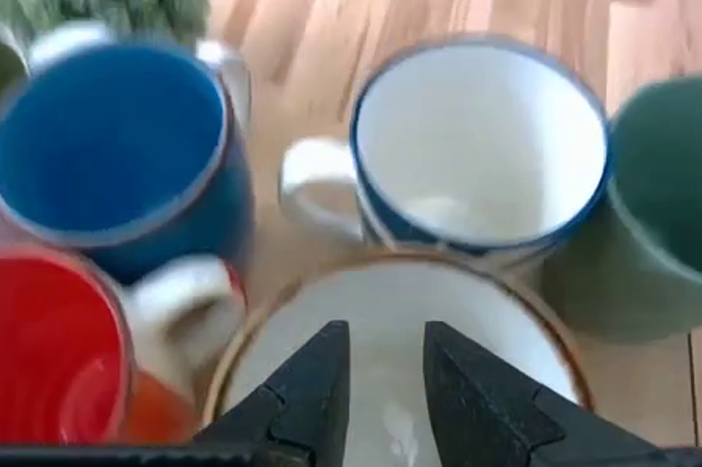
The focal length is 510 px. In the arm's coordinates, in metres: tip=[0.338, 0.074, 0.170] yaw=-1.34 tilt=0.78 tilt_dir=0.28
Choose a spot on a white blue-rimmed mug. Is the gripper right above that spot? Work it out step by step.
White blue-rimmed mug: at (477, 157)
Going straight down, the gripper lands at: (382, 431)
Error right in the image: about 0.034 m
Error up in the image: about 0.080 m
Image right, in the arm's axes = (cos(yaw), sin(yaw)) = (cos(-1.34), sin(-1.34)) = (0.229, -0.973)
Image up, in the arm's axes = (-sin(yaw), cos(yaw)) = (0.973, 0.229)
Move = error right * image right + error up * image up = 0.034 * (0.229, -0.973) + 0.080 * (0.973, 0.229) = (0.086, -0.015) m
New position = tip + move = (0.338, 0.074) + (0.086, -0.015) = (0.424, 0.059) m
Distance to move = sqrt(0.086^2 + (-0.015)^2) = 0.087 m
Lined up (within 0.02 m)? 0.087 >= 0.02, so no
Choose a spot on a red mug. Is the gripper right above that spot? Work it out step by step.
Red mug: at (14, 353)
Going straight down, the gripper lands at: (382, 431)
Error right in the image: about -0.138 m
Error up in the image: about 0.017 m
Image right, in the arm's axes = (cos(yaw), sin(yaw)) = (cos(-1.34), sin(-1.34)) = (0.229, -0.973)
Image up, in the arm's axes = (-sin(yaw), cos(yaw)) = (0.973, 0.229)
Move = error right * image right + error up * image up = -0.138 * (0.229, -0.973) + 0.017 * (0.973, 0.229) = (-0.015, 0.138) m
New position = tip + move = (0.338, 0.074) + (-0.015, 0.138) = (0.323, 0.212) m
Distance to move = sqrt((-0.015)^2 + 0.138^2) = 0.139 m
Lined up (within 0.02 m)? 0.139 >= 0.02, so no
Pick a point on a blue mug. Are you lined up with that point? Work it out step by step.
Blue mug: at (115, 171)
Going straight down, the gripper lands at: (382, 431)
Error right in the image: about -0.112 m
Error up in the image: about 0.095 m
Image right, in the arm's axes = (cos(yaw), sin(yaw)) = (cos(-1.34), sin(-1.34)) = (0.229, -0.973)
Image up, in the arm's axes = (-sin(yaw), cos(yaw)) = (0.973, 0.229)
Move = error right * image right + error up * image up = -0.112 * (0.229, -0.973) + 0.095 * (0.973, 0.229) = (0.067, 0.131) m
New position = tip + move = (0.338, 0.074) + (0.067, 0.131) = (0.405, 0.205) m
Distance to move = sqrt(0.067^2 + 0.131^2) = 0.147 m
Lined up (within 0.02 m)? 0.147 >= 0.02, so no
